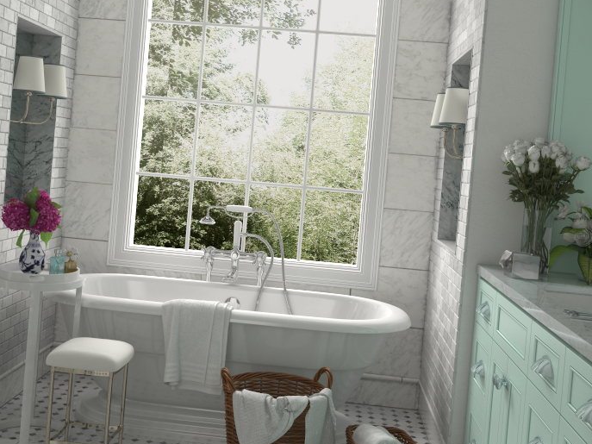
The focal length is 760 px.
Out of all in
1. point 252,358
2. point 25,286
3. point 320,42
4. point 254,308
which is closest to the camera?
point 25,286

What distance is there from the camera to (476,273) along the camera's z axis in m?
3.87

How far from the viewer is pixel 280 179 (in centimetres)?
1019

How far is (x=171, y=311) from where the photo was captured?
4033mm

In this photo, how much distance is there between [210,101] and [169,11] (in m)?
5.50

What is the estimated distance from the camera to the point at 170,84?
1016 cm

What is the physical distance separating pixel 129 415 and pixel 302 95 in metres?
6.48

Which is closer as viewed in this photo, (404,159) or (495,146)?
(495,146)

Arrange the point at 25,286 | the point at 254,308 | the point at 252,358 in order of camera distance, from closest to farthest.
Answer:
the point at 25,286
the point at 252,358
the point at 254,308

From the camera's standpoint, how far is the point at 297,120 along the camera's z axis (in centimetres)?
1012

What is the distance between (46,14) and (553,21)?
9.55ft

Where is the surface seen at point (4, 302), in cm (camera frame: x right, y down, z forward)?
(-167, 46, 437)

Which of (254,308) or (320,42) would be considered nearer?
(254,308)

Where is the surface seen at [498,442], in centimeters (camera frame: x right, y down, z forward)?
(82, 89, 320)

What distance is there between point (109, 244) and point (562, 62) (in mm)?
3096

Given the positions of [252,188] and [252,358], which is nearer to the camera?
[252,358]

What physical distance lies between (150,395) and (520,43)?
2.72 m

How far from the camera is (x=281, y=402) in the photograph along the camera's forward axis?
351 centimetres

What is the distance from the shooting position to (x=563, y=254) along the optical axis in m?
3.78

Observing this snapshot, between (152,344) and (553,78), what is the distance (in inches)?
98.3

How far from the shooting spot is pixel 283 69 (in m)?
10.1

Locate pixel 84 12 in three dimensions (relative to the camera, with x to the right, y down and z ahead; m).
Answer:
(-1.44, -1.42, 5.06)

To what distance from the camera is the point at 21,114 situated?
4.75 m
